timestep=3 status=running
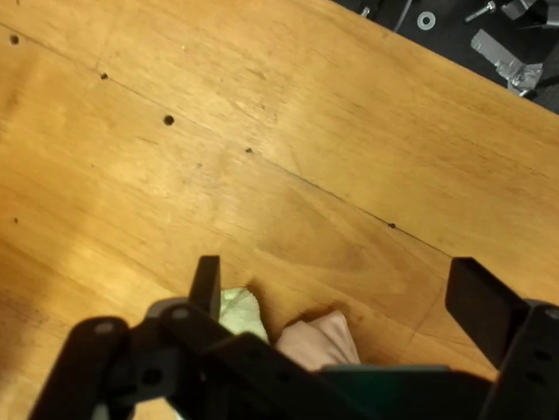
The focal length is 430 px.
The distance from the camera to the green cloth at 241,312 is 0.370 m.
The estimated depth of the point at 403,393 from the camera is 0.089 m.
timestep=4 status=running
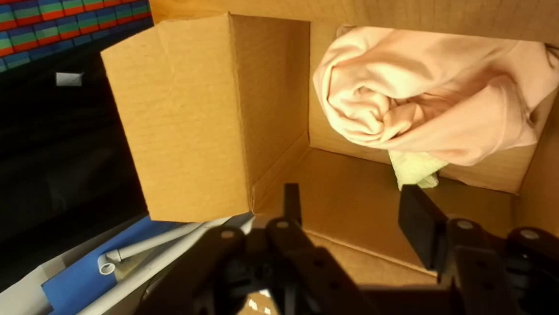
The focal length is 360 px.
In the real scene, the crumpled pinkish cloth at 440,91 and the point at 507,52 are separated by 0.068 m, point to point.
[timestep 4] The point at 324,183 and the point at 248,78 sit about 0.185 m from each other.
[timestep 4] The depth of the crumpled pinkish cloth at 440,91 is 0.383 m.
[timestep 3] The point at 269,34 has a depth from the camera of 0.361 m.
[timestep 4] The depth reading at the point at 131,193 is 0.729 m.
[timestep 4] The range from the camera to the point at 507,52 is 0.342 m.
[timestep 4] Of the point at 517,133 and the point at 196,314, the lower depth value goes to the point at 196,314.
